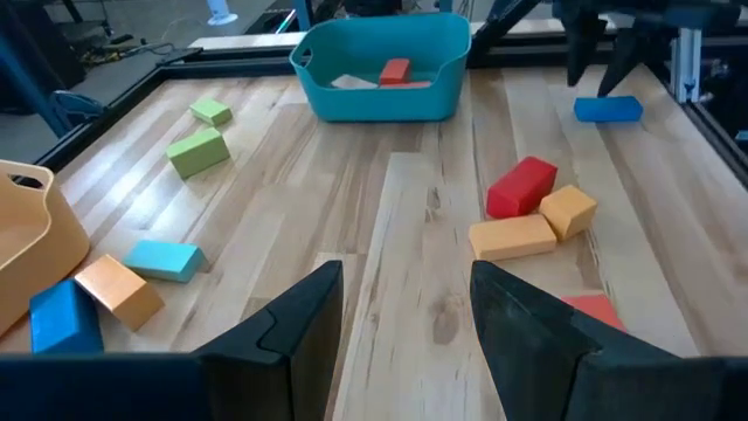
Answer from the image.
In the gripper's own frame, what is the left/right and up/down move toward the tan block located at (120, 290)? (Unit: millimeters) Aligning the claw with the tan block located at (120, 290) in the tool frame takes 201 millimeters to the left and 94 millimeters down.
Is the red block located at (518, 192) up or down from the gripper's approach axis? In the tool frame, pointing straight at the red block located at (518, 192) requires the gripper to move down.
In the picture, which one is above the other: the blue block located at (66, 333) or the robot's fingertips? The robot's fingertips appear above the blue block located at (66, 333) in the picture.
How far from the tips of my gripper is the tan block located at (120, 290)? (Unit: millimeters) 266 millimeters, roughly.
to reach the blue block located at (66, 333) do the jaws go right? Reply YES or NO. NO
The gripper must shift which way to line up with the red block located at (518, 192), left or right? Should be right.
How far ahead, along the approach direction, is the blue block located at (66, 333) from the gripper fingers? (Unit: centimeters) Still 11.7 centimeters.
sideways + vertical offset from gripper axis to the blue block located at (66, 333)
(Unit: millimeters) Go 224 millimeters to the left and 110 millimeters down.
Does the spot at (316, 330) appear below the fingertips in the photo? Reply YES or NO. YES.
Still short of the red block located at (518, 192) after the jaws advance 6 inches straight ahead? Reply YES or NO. YES
